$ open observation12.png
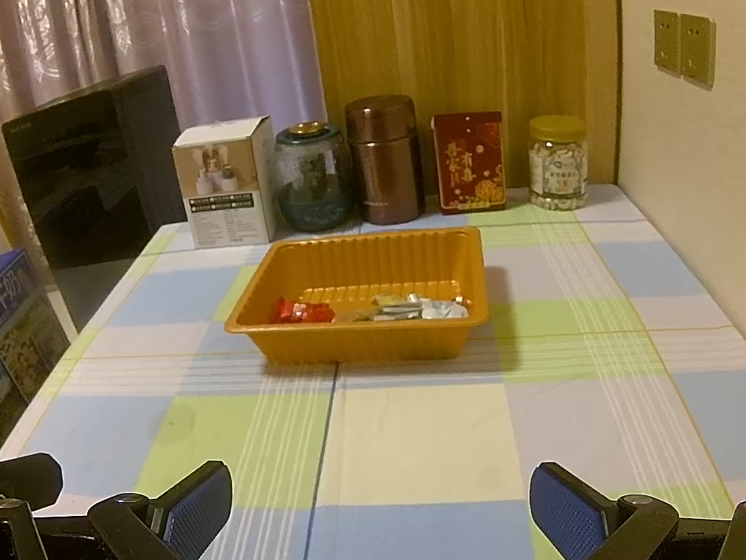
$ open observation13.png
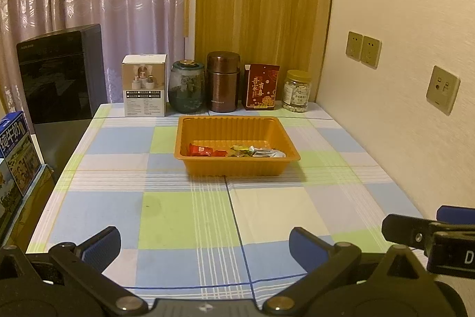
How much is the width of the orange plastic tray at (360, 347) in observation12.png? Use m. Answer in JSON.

{"value_m": 0.272}

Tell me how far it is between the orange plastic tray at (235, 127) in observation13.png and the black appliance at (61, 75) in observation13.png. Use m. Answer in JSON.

{"value_m": 0.720}

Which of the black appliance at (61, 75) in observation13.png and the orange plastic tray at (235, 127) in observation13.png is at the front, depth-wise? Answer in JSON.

{"value": "orange plastic tray"}

